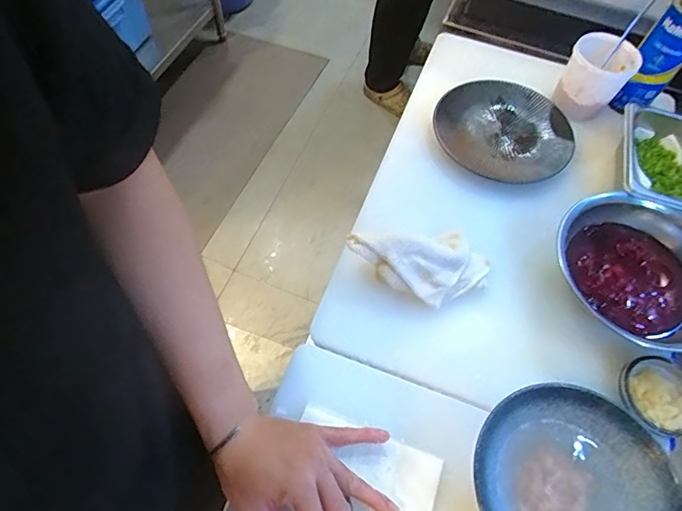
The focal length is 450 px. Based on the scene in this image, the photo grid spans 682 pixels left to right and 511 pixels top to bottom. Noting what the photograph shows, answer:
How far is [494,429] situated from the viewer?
16.42 inches

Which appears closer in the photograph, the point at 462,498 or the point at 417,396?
the point at 462,498

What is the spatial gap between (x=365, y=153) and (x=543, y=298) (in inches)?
49.67

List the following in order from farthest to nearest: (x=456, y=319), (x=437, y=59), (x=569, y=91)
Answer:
(x=437, y=59) > (x=569, y=91) > (x=456, y=319)

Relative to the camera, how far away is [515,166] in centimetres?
61.2

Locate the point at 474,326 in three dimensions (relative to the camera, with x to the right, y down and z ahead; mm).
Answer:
(156, 83, 527)

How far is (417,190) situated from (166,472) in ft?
1.741

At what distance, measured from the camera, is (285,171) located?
183.3 cm

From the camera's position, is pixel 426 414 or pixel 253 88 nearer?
pixel 426 414

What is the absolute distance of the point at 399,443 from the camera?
1.494 ft

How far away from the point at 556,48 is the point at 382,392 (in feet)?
2.233

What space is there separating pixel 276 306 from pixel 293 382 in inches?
40.95

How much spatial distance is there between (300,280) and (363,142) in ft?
1.997

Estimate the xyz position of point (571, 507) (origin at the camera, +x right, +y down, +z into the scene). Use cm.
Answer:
(20.9, 22.9, 40.9)

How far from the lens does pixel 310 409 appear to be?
47.4 centimetres

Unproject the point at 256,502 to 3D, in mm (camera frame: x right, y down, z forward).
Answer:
(-72, 210, 380)

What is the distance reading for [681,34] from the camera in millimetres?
601

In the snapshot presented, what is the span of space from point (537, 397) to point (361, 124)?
1.532 meters

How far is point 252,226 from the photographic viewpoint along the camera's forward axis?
1724 mm

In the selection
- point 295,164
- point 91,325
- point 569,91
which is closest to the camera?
point 91,325

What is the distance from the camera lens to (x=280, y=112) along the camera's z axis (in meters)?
1.964

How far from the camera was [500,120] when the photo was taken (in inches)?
26.56

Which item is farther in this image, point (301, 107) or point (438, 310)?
point (301, 107)
